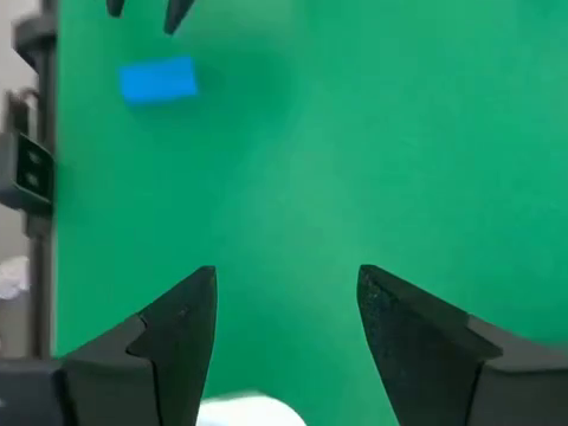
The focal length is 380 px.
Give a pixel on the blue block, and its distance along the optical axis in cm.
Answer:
(159, 81), 29.8 cm

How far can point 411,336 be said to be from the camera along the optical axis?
0.079m

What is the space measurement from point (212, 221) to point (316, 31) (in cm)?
19.1

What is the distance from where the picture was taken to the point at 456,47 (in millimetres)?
334

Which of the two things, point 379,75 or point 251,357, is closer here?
point 251,357

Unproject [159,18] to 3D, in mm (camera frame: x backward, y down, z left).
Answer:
(-334, -175, 113)

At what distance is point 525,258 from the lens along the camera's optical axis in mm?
282

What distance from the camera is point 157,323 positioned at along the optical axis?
0.220 ft

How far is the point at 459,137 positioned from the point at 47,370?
0.325m

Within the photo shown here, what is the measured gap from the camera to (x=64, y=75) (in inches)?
12.35

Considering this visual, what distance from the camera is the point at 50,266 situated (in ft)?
0.882

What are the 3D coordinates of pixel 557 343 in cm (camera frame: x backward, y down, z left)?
(-26.4, 8.6, -17.8)

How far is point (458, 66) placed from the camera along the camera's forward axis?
1.076 ft

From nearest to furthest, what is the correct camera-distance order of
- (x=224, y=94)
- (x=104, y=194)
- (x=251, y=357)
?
1. (x=251, y=357)
2. (x=104, y=194)
3. (x=224, y=94)

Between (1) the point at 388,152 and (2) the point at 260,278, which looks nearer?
(2) the point at 260,278

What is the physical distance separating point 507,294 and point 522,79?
17.6 cm

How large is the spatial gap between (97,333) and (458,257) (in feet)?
0.850

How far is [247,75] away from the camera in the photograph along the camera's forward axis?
319 mm
